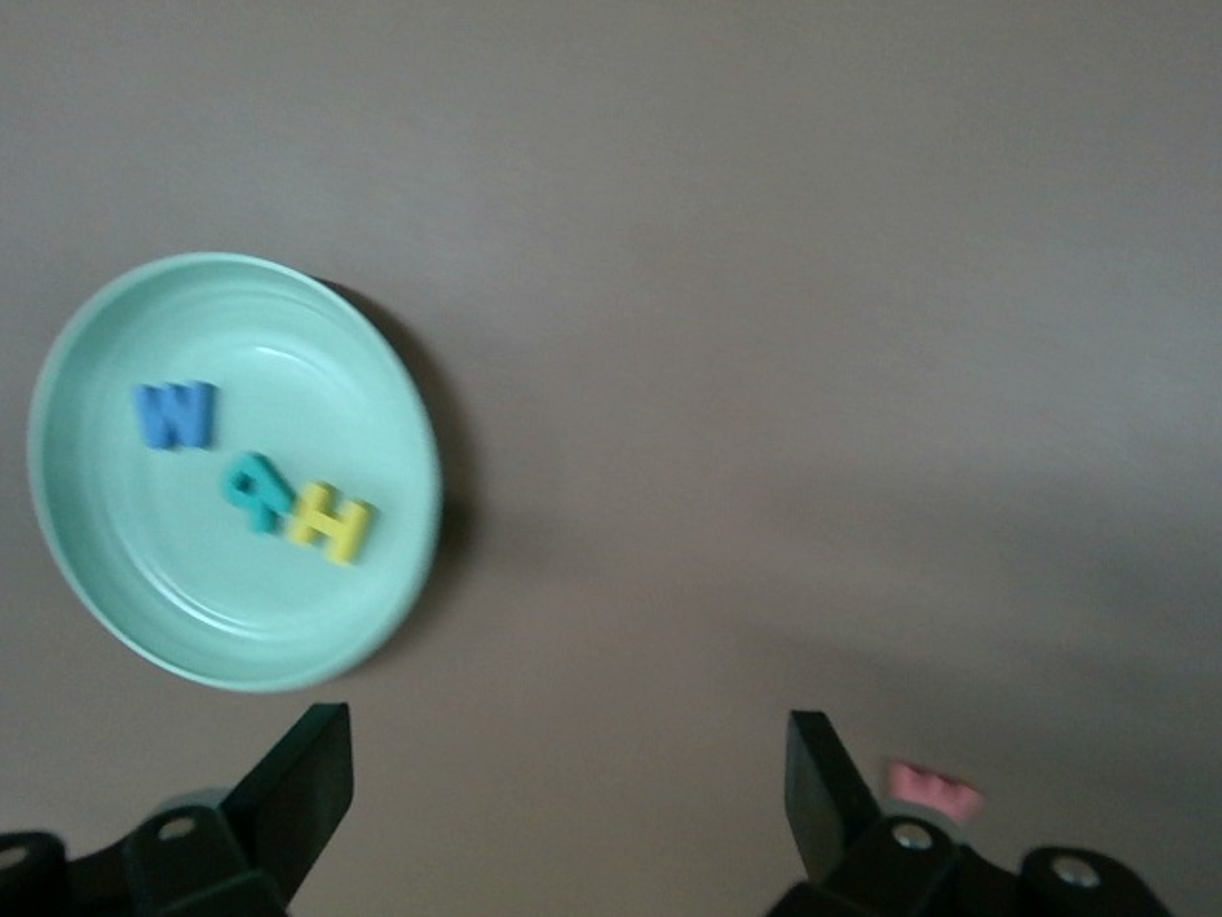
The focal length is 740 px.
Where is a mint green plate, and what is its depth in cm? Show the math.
Position in the image: (231, 606)
Edges: (78, 316), (392, 630)
Span in the image = √((392 - 78)² + (630 - 316)²) = 444 px
Physical span ≈ 20.2 cm
Depth = focal length · physical span / span in the image = 740 · 20.2 / 444 = 33.7 cm
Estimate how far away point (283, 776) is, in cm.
12.1
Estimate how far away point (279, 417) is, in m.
0.348
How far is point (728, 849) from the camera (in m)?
0.354
